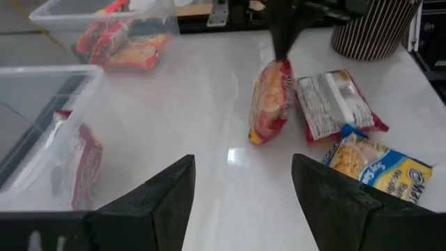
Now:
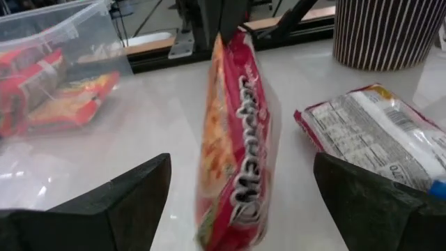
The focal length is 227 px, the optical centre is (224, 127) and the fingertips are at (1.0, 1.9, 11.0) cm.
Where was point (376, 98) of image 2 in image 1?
[338, 79]
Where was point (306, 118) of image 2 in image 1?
[295, 84]
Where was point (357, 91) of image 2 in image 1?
[329, 73]
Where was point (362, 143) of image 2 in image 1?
[320, 102]
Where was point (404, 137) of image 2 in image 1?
[342, 101]
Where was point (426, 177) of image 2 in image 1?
[344, 122]
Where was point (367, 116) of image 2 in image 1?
[329, 88]
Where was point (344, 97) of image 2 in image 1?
[321, 75]
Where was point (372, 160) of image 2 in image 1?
[322, 110]
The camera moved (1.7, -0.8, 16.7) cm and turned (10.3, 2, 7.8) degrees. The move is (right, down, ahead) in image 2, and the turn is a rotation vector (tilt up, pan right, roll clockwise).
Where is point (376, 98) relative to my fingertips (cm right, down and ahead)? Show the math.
Match in image 1: (338, 79)
Lens distortion: small
Without the rotation = (338, 79) rotated by (-10.3, -2, -7.8) degrees = (321, 107)
Shift in x = 321 - 376 = -55 px
Pixels from centre = 321 - 224 = 97 px
Depth = (focal length * move right - pixels from centre * move ahead) / shift = (227 * 1.7 - 97 * 16.7) / (-55) = (385.9 - 1619.9) / (-55) = -1234 / (-55) = 22.4 cm
Right of the camera ≈ 15.2 cm
Down from the camera ≈ -2.9 cm
Offset = (right, down, depth) - fingertips = (15.2, -2.9, 22.4) - (1.0, 1.9, 11.0) = (14.2, -4.8, 11.4) cm
Between the fingers? no
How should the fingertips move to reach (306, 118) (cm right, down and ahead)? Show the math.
Match in image 1: (295, 84)
Lens distortion: small
Without the rotation = (295, 84) rotated by (-10.3, -2, -7.8) degrees = (281, 117)
Shift in x = 281 - 306 = -25 px
Pixels from centre = 281 - 224 = 57 px
Depth = (focal length * move right - pixels from centre * move ahead) / shift = (227 * 1.7 - 57 * 16.7) / (-25) = (385.9 - 951.9) / (-25) = -566 / (-25) = 22.6 cm
Right of the camera = (x - centre x) * depth / focal length = (306 - 224) * 22.6 / 227 = 8.2 cm
Down from the camera = (y - centre y) * depth / focal length = (118 - 127) * 22.6 / 227 = -0.9 cm
Offset = (right, down, depth) - fingertips = (8.2, -0.9, 22.6) - (1.0, 1.9, 11.0) = (7.2, -2.8, 11.6) cm
Between the fingers? no
